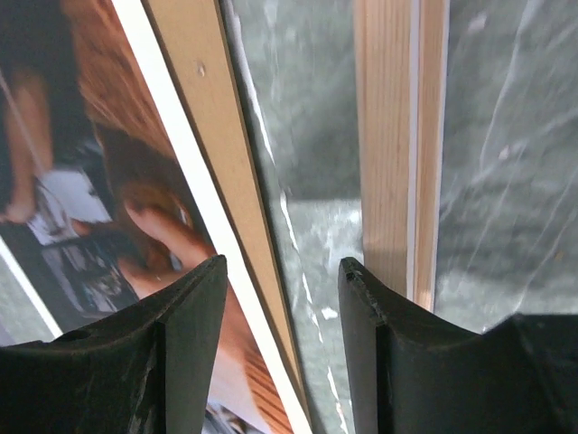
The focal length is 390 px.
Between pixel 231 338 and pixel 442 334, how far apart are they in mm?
175

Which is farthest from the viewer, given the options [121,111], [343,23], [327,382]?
[327,382]

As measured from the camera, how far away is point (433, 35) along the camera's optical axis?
0.339 ft

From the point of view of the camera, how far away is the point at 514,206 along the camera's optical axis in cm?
11.9

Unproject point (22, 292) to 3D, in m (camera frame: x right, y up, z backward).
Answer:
(-0.281, -0.079, -0.416)

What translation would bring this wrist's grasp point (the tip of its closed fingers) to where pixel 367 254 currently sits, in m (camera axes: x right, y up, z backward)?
(0.030, 0.005, 0.011)

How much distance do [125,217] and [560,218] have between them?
0.685ft

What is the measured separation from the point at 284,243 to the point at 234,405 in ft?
0.499

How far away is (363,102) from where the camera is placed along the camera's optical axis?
113 millimetres

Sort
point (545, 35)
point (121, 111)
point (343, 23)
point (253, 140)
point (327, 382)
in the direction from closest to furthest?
point (545, 35) → point (343, 23) → point (253, 140) → point (121, 111) → point (327, 382)

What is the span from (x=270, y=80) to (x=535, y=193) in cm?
9.5

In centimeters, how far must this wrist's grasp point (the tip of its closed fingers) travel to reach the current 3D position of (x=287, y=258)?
3.2

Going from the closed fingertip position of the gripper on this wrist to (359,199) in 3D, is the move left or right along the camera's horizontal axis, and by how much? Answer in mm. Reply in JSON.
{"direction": "right", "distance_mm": 29}

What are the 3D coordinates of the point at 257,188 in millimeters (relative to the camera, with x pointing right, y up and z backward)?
(-13, 12, -168)

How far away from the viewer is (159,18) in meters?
0.150

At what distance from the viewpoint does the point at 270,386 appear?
231 mm

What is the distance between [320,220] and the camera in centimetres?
16.1

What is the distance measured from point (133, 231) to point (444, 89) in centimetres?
18.7

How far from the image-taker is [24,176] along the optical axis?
0.892 feet

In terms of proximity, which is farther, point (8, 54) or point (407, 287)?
point (8, 54)

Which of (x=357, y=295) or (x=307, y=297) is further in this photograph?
(x=307, y=297)

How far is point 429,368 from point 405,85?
0.254 ft

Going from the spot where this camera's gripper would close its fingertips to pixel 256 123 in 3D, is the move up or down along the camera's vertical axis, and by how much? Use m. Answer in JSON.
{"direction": "up", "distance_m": 0.055}

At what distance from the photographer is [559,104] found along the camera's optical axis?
10.1 centimetres

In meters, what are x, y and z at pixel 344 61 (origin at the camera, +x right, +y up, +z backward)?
(0.018, 0.050, -0.126)

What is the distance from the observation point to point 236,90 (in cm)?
15.0
